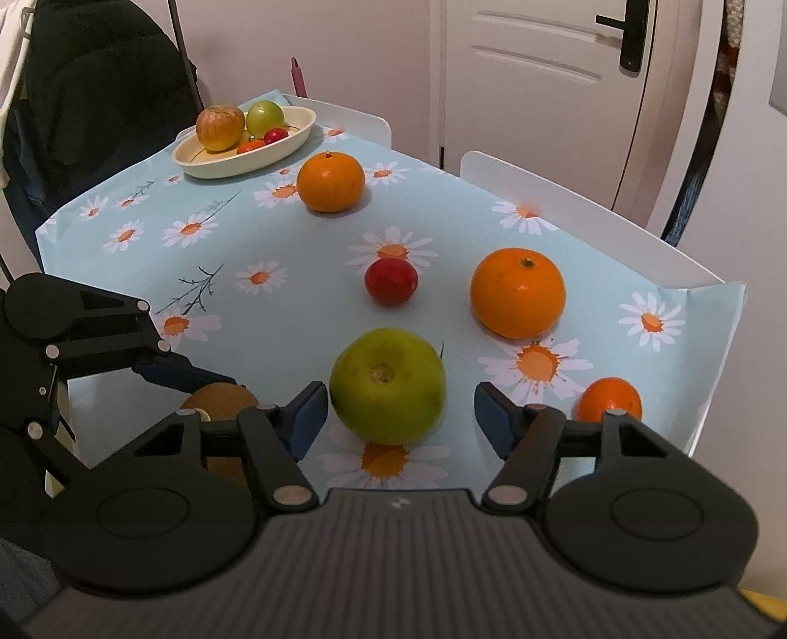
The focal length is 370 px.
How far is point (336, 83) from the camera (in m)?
1.04
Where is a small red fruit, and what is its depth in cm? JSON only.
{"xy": [390, 280], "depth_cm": 22.2}
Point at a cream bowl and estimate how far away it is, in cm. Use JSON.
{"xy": [294, 143], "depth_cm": 38.9}
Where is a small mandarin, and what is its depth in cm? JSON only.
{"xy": [610, 398], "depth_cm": 15.3}
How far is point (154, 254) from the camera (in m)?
0.29
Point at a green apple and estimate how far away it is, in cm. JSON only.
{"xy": [388, 384], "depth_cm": 14.5}
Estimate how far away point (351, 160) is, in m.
0.30
